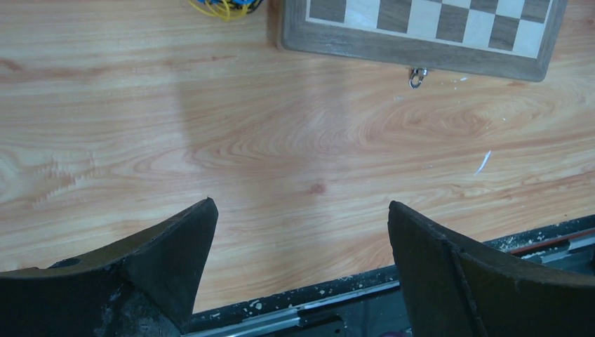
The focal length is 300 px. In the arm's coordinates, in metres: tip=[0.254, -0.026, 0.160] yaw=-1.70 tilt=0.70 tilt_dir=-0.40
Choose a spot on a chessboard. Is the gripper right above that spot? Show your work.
Chessboard: pixel (428, 31)
Where the gripper would land: (266, 154)
Error right in the picture ~ 0.147 m
Error up in the picture ~ 0.115 m
Picture right, in the arm's axes = (cos(yaw), sin(yaw)) = (cos(-1.70), sin(-1.70)) = (-0.129, -0.992)
Picture up, in the arm's axes = (-sin(yaw), cos(yaw)) = (0.992, -0.129)
Move = error right * picture right + error up * picture up = 0.147 * (-0.129, -0.992) + 0.115 * (0.992, -0.129) = (0.095, -0.161) m
Goal = tip + move = (0.254, -0.026) + (0.095, -0.161) = (0.349, -0.187) m
Distance to move = sqrt(0.095**2 + (-0.161)**2) = 0.187 m
Lined up (within 0.02 m)? 0.187 >= 0.02, so no
